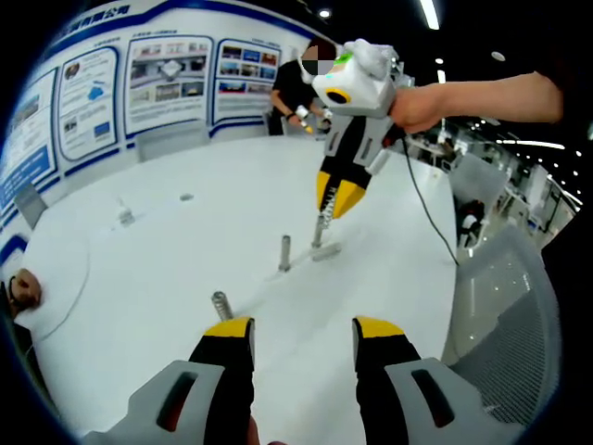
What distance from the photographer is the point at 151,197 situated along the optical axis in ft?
1.35

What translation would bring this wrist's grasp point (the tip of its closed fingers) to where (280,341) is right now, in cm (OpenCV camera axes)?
(-2.5, 6.8, 7.5)

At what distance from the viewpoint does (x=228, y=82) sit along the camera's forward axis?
1688 millimetres

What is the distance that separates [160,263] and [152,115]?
1.93 metres

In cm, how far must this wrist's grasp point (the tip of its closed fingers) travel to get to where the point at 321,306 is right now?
13.0

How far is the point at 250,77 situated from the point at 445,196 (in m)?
2.39

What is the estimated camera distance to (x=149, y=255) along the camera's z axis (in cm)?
26.0

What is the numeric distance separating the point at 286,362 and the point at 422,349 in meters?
0.17

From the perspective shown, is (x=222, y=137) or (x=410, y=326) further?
(x=222, y=137)

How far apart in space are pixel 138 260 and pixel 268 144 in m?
0.93

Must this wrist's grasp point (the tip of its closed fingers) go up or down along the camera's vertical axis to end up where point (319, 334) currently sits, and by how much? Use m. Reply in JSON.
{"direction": "down", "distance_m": 0.065}

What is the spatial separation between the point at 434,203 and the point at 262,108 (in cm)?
240.2

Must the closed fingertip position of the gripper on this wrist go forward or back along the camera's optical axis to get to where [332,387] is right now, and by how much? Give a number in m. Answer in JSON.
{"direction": "forward", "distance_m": 0.033}

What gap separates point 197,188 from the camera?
47.7 centimetres

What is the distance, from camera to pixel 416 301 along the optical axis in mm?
246

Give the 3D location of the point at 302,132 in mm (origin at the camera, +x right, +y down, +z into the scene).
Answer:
(19, -767, 1466)

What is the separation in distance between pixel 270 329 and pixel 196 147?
1.01 m

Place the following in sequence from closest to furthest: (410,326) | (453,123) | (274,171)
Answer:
(410,326)
(274,171)
(453,123)

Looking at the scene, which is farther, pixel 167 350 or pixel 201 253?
pixel 201 253

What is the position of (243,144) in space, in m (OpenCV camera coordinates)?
(-0.309, -0.449, 0.972)

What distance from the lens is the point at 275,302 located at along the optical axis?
234 millimetres

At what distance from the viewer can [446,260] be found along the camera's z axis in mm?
331

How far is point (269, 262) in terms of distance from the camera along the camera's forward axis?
0.956 feet

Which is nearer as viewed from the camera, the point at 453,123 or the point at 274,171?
the point at 274,171

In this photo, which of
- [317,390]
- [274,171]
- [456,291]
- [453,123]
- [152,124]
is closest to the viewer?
[317,390]

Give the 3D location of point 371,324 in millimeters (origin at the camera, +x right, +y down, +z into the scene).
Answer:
(37, 51, 89)

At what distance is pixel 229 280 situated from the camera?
253 mm
